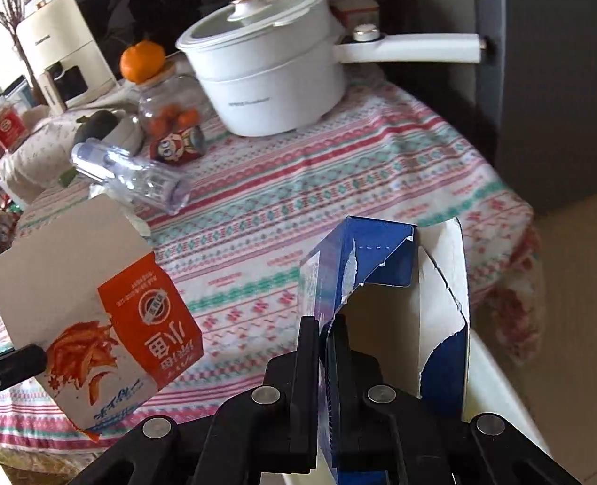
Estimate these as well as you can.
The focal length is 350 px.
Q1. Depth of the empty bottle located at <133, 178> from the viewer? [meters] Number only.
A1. 0.439

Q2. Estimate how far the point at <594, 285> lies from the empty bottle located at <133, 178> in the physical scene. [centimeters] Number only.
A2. 83.0

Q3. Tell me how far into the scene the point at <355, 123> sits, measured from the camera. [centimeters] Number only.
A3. 48.1

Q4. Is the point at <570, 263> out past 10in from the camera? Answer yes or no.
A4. yes

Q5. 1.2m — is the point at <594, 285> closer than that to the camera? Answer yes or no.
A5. yes

